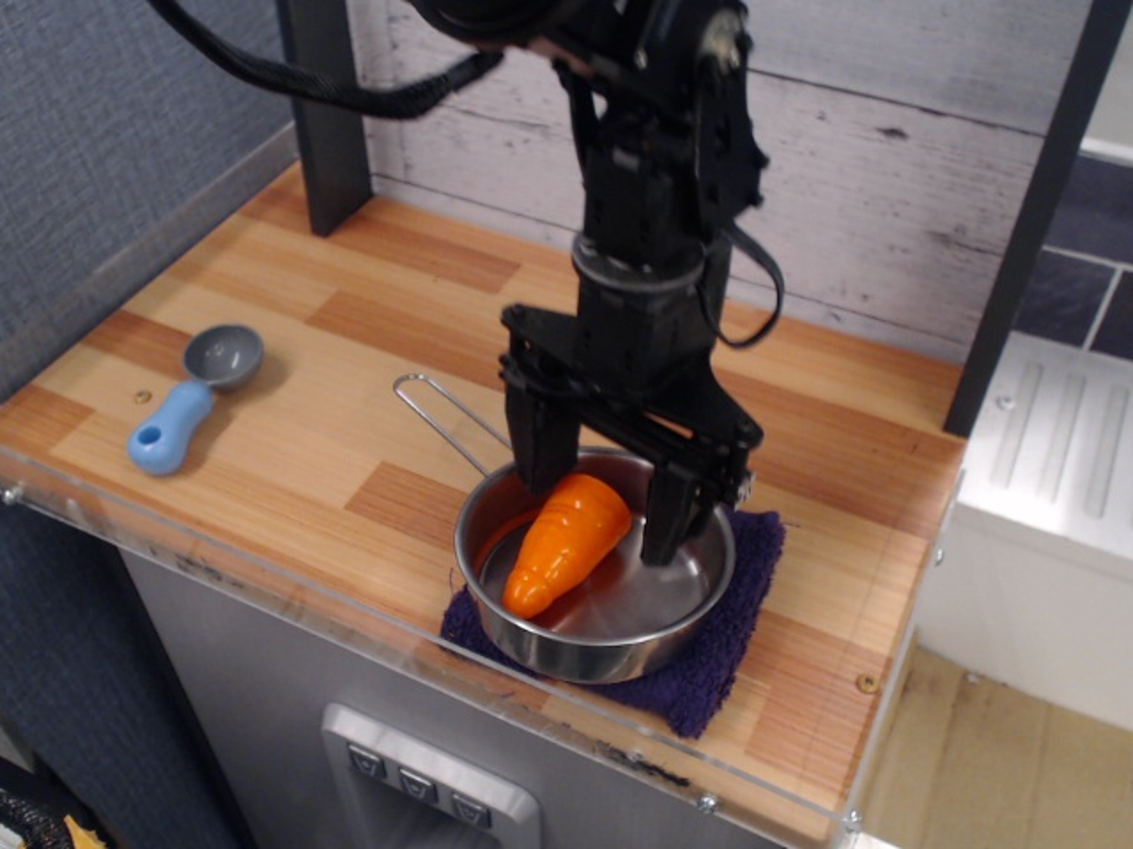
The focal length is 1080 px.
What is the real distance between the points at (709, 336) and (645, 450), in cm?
4.4
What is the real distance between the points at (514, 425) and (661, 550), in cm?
6.9
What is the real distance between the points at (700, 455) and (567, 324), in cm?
6.7
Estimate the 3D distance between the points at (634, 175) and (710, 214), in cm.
2.5
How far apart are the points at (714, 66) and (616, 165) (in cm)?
4.3
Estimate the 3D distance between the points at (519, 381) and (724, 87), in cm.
13.2
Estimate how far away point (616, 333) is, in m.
0.33
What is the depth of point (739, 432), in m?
0.33
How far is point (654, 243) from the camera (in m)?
0.30
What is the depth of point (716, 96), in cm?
27.3
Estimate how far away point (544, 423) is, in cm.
38.4
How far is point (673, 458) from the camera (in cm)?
34.7
